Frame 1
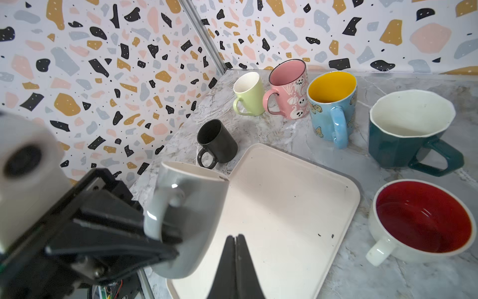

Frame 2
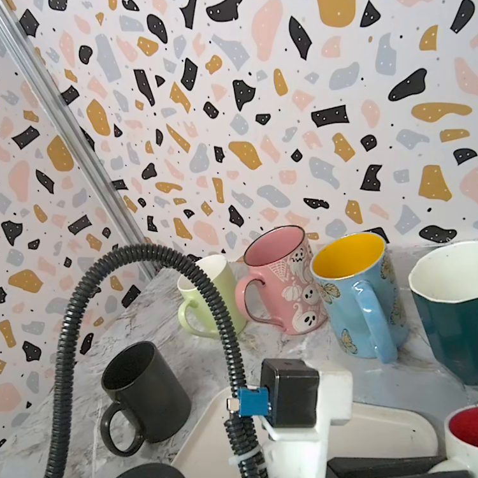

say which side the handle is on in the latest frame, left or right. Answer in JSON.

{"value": "right"}

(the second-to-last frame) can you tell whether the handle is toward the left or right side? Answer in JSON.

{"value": "right"}

